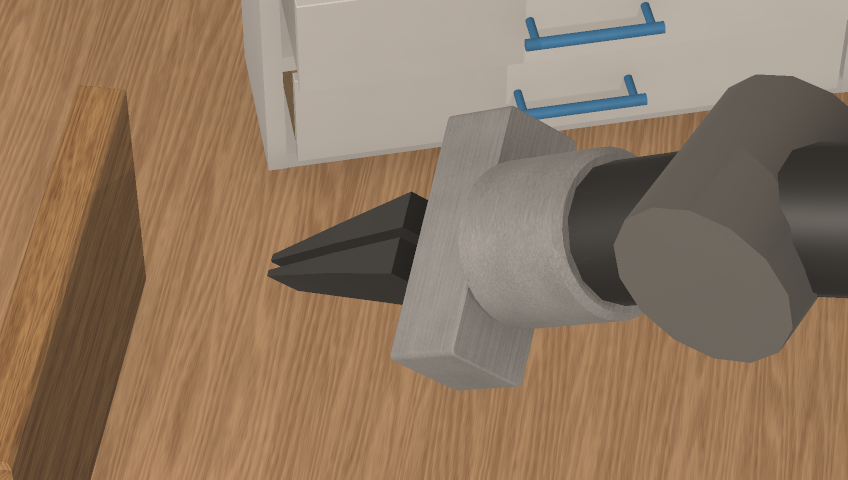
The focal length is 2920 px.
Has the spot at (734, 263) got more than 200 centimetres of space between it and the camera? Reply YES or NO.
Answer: NO.
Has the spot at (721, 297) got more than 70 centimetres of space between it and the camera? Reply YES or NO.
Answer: YES.
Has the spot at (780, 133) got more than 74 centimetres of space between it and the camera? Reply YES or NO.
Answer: YES.
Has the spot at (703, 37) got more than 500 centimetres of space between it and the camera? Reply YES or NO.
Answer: NO.
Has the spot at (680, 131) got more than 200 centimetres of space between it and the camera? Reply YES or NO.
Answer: YES.
